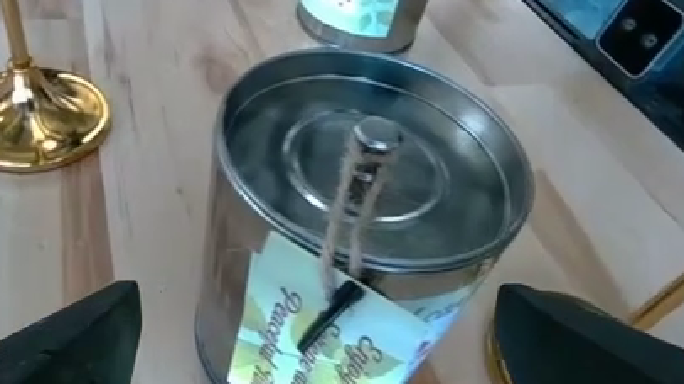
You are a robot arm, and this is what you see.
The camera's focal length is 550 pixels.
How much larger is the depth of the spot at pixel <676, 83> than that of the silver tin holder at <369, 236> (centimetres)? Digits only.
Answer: 24.1
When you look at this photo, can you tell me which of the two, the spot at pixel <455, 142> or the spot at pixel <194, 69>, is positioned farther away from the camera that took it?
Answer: spot at pixel <194, 69>
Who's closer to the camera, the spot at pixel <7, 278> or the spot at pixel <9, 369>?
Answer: spot at pixel <9, 369>
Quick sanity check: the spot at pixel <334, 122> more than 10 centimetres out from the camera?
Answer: Yes
